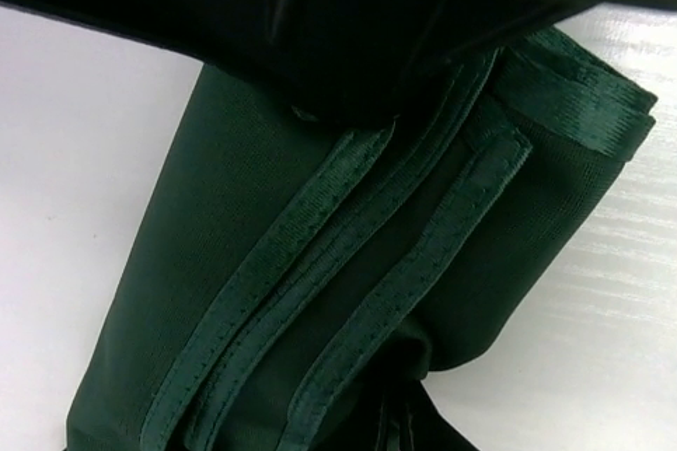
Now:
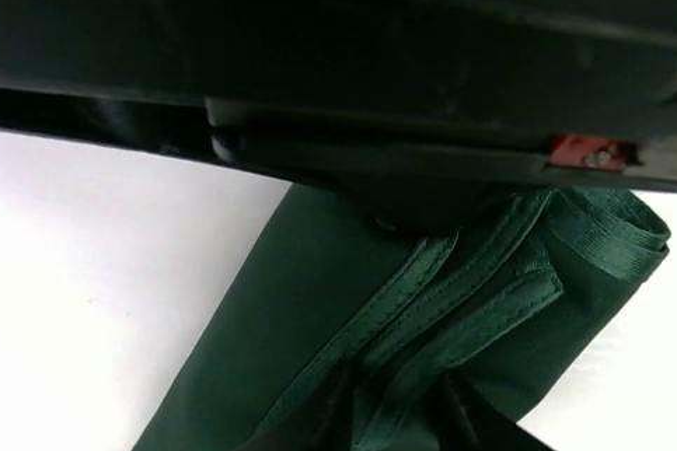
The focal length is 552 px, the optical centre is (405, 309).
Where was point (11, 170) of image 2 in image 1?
out of view
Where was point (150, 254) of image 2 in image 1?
[116, 154]
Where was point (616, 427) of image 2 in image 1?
[663, 383]
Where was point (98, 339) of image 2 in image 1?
[58, 257]
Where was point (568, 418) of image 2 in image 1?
[608, 369]
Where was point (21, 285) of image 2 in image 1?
out of view
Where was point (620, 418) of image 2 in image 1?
[670, 371]
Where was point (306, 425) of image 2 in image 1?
on the gripper
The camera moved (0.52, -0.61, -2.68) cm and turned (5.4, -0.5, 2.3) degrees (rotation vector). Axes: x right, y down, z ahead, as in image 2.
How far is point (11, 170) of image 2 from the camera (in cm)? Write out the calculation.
In image 1: out of view, so can't triangulate
Depth by eye ≈ 16.8 cm
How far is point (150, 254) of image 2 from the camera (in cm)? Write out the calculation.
In image 1: (116, 154)
Lens distortion: small
Corrected for the turn = (116, 154) rotated by (-5.4, 0.5, -2.3) degrees = (123, 221)
Parallax in y = 221 − 254 = -33 px
Pixels from centre = 221 − 309 = -88 px
Depth = (focal length × move down − pixels from centre × move ahead) / parallax = (552 × (-0.61) − (-88) × (-2.68)) / (-33) = (-336.72 − 235.84) / (-33) = -572.56 / (-33) = 17.4 cm
